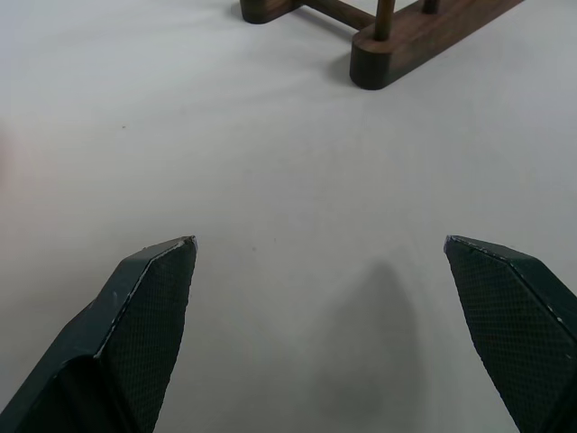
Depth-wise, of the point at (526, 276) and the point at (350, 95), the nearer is the point at (526, 276).
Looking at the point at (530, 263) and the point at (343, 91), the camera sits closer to the point at (530, 263).
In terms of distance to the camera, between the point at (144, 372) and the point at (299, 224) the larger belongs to the point at (299, 224).
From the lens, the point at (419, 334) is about 4 inches away.
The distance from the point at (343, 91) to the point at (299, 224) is 3 inches.
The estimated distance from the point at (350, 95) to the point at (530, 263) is 5 inches.
